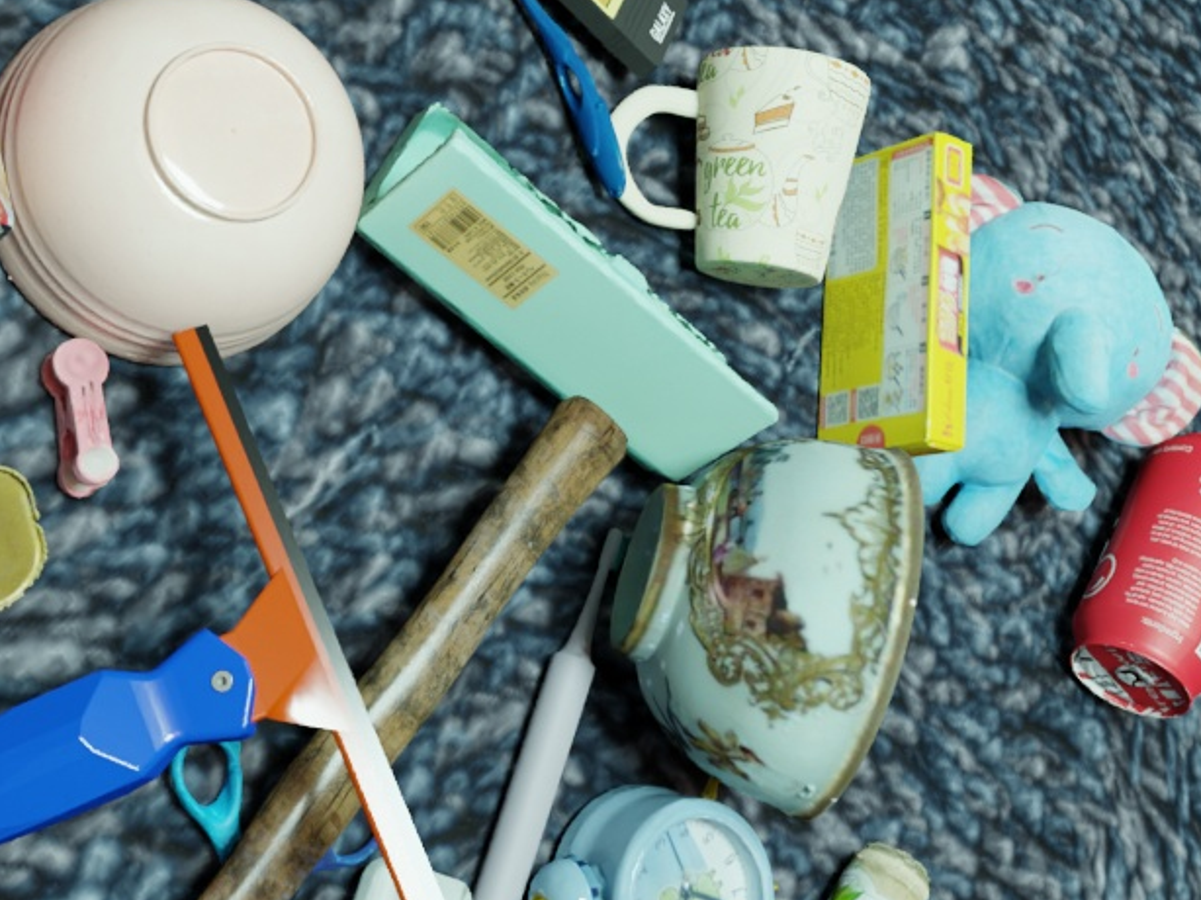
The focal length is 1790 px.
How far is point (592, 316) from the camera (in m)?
0.715
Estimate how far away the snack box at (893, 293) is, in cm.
86.2
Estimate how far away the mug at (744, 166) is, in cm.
83.3
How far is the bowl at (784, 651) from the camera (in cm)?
74.4
